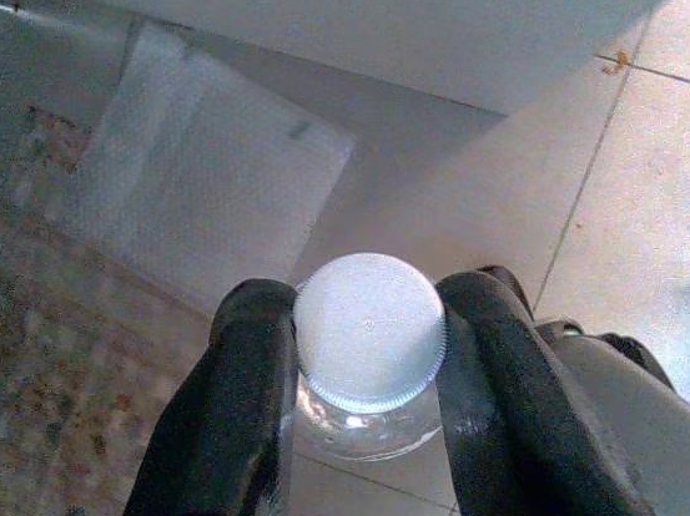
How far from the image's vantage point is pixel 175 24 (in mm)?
646

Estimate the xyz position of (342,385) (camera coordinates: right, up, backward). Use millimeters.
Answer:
(0, -22, -87)

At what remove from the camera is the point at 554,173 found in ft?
1.999

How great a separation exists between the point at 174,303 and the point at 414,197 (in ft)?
1.183

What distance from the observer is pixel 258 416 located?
2.43 inches

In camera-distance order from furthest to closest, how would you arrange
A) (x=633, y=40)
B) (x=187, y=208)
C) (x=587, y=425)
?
1. (x=187, y=208)
2. (x=633, y=40)
3. (x=587, y=425)

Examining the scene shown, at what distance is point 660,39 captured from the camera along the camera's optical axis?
0.583m

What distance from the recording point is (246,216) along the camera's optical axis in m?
0.666

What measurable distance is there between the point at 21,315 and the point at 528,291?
2.385 feet

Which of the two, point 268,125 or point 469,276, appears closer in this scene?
point 469,276

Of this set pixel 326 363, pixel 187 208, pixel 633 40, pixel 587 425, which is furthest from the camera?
pixel 187 208

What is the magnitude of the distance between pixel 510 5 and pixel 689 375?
53.0 centimetres

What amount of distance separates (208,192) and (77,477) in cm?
51.0

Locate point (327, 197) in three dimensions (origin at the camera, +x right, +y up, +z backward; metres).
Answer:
(-0.022, 0.075, -0.644)

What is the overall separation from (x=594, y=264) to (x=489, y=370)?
2.020 ft

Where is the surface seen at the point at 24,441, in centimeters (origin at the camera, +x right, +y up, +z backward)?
(-51.2, -29.4, -78.4)

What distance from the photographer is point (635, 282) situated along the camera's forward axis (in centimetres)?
61.8

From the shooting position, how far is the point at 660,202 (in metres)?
0.602

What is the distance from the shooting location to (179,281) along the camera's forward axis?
0.699 m

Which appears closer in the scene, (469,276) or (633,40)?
(469,276)

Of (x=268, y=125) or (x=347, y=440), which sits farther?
(x=268, y=125)

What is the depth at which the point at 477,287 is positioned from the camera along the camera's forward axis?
9.1cm
